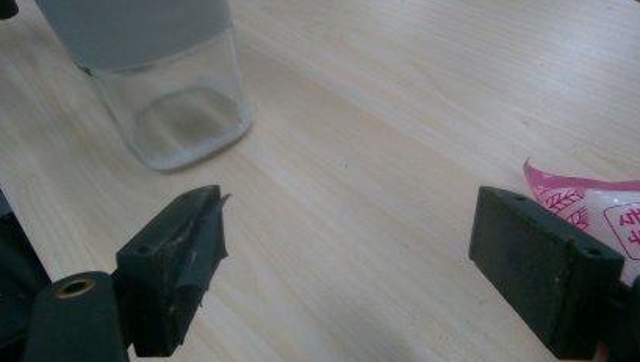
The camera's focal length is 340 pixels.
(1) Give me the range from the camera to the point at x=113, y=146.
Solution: Roughly 0.209 metres
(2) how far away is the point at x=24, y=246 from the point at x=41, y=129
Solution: Roughly 0.091 metres
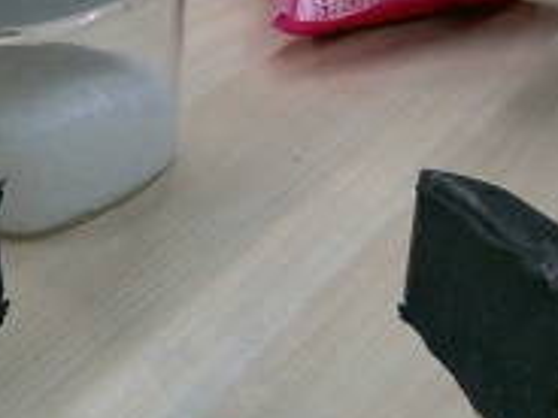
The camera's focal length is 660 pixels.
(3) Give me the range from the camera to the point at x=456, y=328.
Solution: Roughly 0.092 metres
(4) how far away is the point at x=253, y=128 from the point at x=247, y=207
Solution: Roughly 0.039 metres
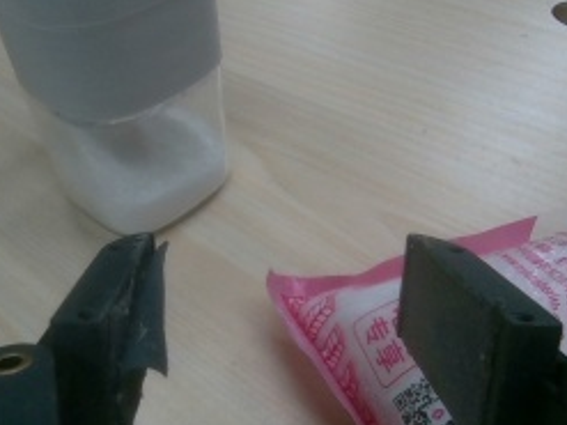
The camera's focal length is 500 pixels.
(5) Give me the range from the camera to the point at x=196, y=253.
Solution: Roughly 0.223 metres
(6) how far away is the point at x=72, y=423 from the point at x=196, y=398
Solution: Roughly 0.118 metres
